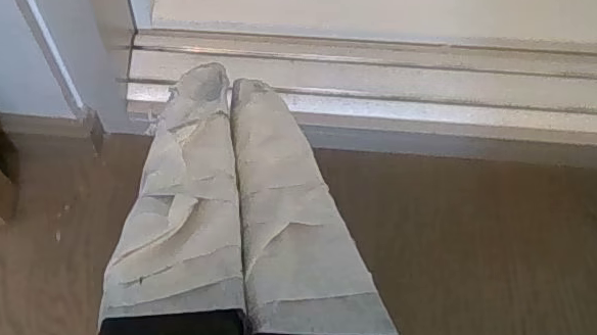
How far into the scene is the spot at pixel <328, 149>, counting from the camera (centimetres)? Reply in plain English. The spot at pixel <328, 149> has a depth from the camera of 77.1 centimetres.
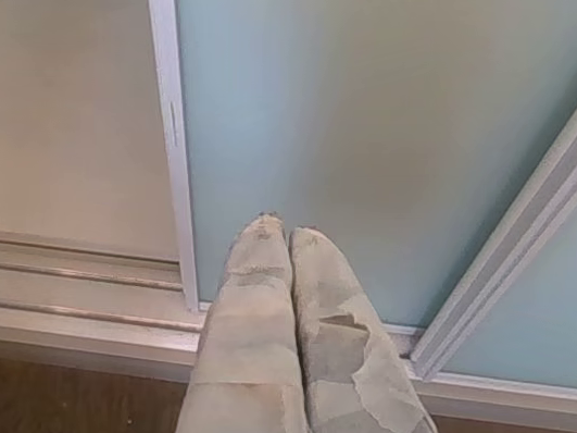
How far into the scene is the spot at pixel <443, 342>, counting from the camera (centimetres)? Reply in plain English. The spot at pixel <443, 342> has a depth from the camera of 58.4 centimetres.
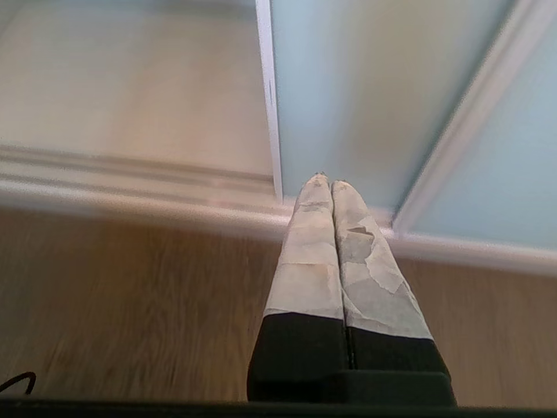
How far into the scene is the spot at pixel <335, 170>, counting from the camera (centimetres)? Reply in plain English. The spot at pixel <335, 170> has a depth from the camera of 58.5 centimetres.
